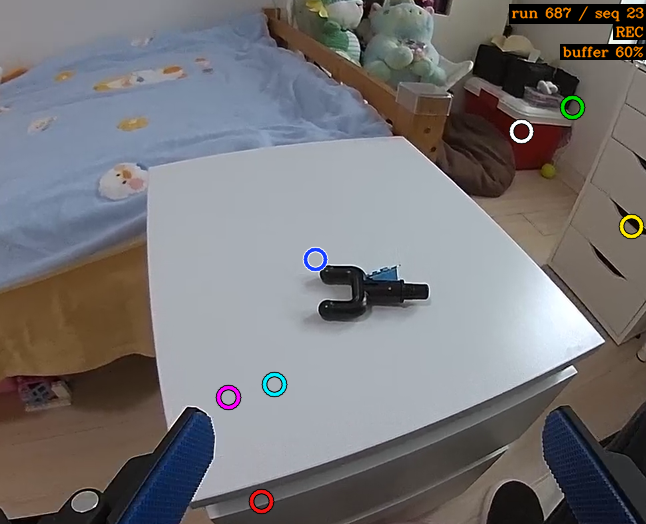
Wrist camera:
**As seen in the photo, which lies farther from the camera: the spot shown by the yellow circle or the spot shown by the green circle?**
the spot shown by the green circle

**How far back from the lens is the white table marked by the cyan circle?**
about 0.255 m

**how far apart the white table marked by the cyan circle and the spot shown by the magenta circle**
about 0.032 m

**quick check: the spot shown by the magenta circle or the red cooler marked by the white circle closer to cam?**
the spot shown by the magenta circle

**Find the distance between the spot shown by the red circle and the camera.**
about 0.233 m

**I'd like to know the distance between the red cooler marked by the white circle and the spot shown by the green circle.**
about 0.326 m

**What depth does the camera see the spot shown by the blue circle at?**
about 0.348 m

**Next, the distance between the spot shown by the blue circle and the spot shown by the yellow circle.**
about 0.916 m

